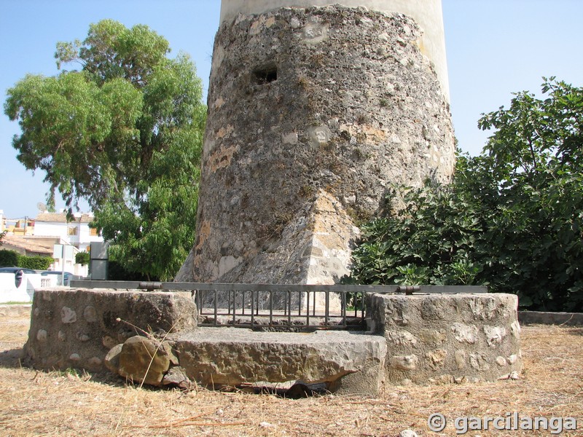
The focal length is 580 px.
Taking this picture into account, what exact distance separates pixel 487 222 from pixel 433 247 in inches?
27.6

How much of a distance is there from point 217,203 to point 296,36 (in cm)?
202

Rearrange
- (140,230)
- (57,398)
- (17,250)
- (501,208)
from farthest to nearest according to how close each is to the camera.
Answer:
(17,250), (140,230), (501,208), (57,398)

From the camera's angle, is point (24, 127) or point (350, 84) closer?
point (350, 84)

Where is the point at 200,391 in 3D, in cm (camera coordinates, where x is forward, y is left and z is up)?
(321, 50, -95)

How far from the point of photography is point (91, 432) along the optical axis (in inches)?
102

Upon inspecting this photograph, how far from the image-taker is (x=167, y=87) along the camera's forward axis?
665 inches

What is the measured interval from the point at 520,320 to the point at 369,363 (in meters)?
3.07

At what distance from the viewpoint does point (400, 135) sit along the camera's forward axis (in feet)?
20.7

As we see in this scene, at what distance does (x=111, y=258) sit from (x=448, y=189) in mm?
11824

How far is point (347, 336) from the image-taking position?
3.37m

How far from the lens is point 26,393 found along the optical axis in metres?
3.18

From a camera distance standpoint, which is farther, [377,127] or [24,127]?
[24,127]

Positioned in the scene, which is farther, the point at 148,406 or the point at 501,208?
the point at 501,208

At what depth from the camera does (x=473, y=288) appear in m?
3.94

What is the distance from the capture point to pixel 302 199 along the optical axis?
5945mm

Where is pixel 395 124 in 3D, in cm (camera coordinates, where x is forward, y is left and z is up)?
(630, -112, 102)

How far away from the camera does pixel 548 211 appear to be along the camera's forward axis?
5.96m

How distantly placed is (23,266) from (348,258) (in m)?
28.9

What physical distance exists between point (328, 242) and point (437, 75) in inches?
108

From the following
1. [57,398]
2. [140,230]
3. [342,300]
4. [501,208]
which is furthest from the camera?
[140,230]

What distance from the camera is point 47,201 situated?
56.4 feet

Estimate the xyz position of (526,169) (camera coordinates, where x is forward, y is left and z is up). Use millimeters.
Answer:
(6824, -2751, 576)
